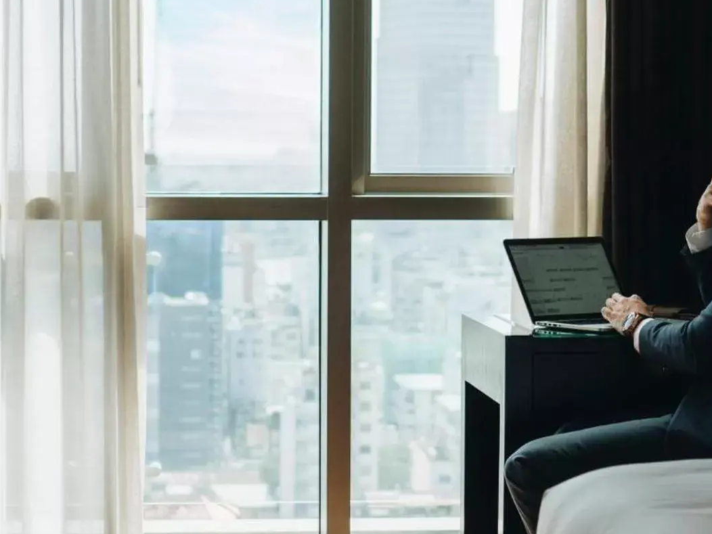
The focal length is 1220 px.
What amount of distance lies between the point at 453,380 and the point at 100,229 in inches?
39.5

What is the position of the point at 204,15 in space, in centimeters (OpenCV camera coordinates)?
(-39, -65, 321)

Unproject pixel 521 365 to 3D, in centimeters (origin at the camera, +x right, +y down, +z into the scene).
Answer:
(34, 20, 249)

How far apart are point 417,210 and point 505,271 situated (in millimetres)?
288

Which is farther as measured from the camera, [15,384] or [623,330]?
[15,384]

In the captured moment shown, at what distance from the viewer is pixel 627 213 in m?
2.96

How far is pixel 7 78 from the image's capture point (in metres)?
2.97

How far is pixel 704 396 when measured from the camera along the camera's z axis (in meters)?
2.27

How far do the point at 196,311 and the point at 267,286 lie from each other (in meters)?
0.20

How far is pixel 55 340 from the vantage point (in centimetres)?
302

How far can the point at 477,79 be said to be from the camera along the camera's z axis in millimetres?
3204

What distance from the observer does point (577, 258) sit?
2751 millimetres

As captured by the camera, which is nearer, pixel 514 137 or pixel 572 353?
pixel 572 353

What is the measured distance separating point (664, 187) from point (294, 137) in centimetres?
96

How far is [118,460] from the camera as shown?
9.98 feet

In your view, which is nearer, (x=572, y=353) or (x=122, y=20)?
(x=572, y=353)

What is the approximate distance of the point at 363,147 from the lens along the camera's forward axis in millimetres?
3196

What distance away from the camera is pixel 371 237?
10.6 ft

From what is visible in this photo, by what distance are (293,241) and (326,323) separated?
9.1 inches

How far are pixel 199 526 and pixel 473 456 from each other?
32.7 inches

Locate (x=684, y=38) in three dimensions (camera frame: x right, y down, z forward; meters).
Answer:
(0.81, -0.56, 2.97)
